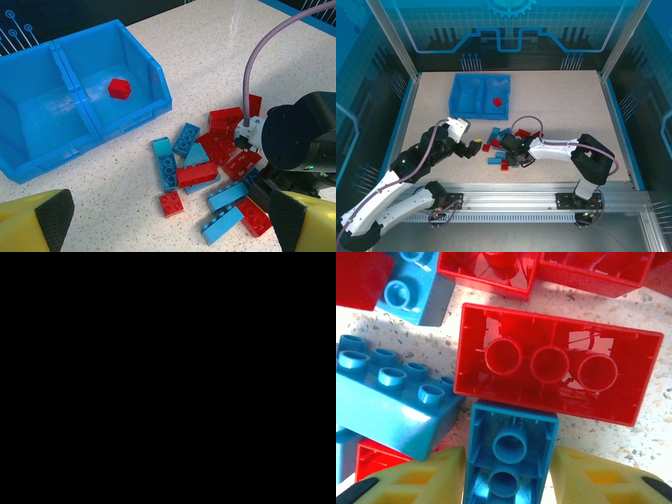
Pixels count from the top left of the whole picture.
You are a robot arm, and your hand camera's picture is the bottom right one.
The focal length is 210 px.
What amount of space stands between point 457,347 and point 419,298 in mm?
27

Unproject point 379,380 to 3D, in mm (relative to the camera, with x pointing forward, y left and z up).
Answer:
(72, 44, 0)

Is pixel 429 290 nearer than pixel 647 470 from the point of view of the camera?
Yes

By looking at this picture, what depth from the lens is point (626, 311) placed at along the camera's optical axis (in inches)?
3.27

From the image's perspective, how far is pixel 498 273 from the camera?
0.08 m

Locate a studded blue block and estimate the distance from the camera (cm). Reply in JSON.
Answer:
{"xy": [393, 404], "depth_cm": 6.9}

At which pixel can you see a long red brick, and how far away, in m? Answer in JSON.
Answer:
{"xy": [554, 365], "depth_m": 0.079}

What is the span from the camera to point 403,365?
100 millimetres

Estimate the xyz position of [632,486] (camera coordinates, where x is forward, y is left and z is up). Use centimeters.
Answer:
(5.8, -3.6, -3.0)

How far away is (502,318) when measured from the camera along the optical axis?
76 millimetres

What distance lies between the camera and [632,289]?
0.06m

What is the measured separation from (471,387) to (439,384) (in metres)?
0.02

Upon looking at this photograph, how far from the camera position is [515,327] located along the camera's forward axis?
0.08 meters

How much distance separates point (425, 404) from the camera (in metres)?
0.07

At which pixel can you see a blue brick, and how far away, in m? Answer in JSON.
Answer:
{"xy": [509, 454], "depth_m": 0.080}

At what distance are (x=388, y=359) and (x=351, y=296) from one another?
0.103 ft

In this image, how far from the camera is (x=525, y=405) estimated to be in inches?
2.80

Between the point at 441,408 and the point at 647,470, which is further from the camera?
the point at 647,470

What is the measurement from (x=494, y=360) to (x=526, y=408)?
22 mm
